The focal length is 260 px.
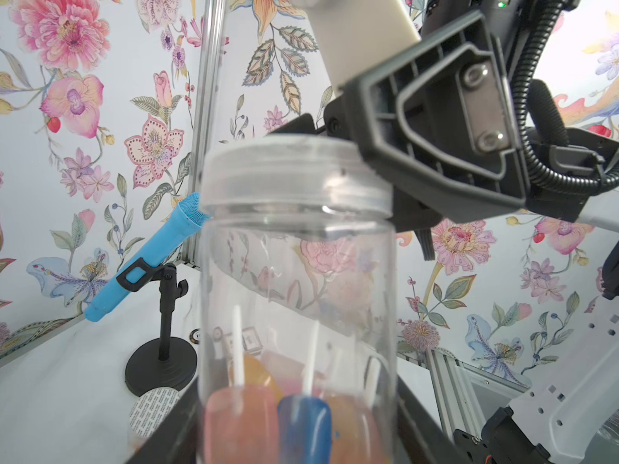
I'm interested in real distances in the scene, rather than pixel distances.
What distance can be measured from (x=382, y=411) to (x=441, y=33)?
10.2cm

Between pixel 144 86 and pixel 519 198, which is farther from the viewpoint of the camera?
pixel 144 86

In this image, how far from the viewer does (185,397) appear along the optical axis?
74 millimetres

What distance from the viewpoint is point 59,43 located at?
36.6 centimetres

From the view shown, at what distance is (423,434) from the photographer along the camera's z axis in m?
0.064

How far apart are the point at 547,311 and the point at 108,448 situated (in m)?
0.860

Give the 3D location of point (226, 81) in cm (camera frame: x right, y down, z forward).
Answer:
(-22.2, -37.7, 67.6)

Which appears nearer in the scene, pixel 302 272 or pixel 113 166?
pixel 302 272

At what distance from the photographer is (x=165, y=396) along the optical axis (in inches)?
11.62

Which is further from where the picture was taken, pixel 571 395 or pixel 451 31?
pixel 571 395

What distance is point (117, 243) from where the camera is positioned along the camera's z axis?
0.565m

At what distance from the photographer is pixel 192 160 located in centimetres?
72.8

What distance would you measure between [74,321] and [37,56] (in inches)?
17.26

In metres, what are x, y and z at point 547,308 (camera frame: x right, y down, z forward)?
(0.540, 0.163, 0.620)

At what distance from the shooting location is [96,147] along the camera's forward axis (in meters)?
0.463

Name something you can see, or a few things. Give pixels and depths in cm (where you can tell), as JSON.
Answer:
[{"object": "candies", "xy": [271, 417]}, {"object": "translucent lid", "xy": [291, 172]}, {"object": "blue microphone", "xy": [161, 244], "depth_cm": 36.7}, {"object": "jar", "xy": [298, 281], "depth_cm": 6.7}]

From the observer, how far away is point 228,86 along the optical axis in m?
0.678

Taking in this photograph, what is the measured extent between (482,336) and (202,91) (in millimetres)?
930
